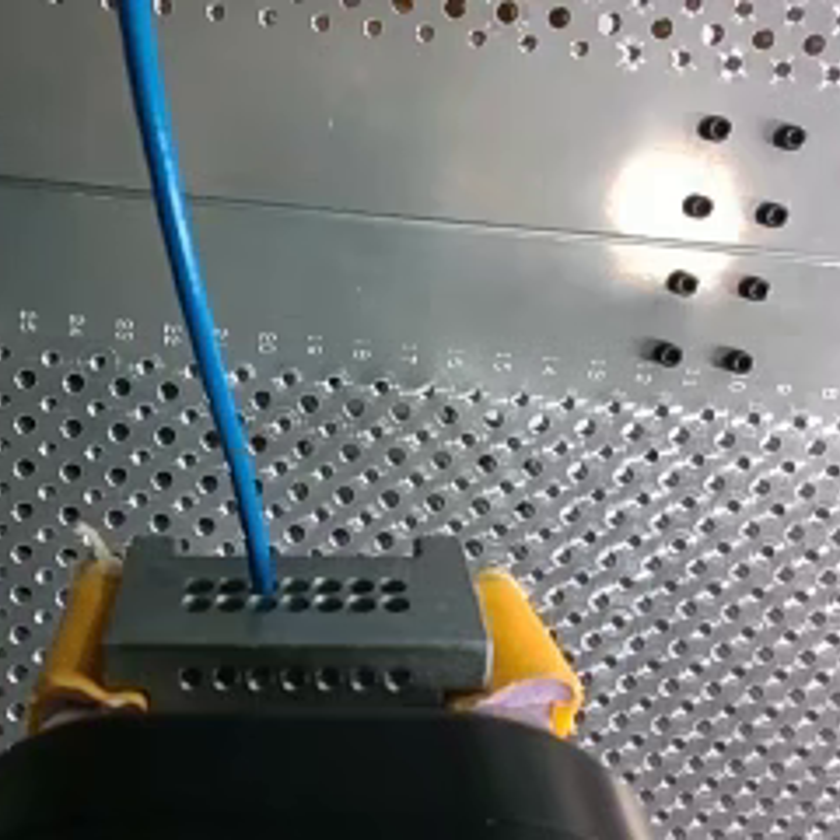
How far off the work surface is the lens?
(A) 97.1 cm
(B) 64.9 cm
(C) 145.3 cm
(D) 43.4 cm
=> (D) 43.4 cm
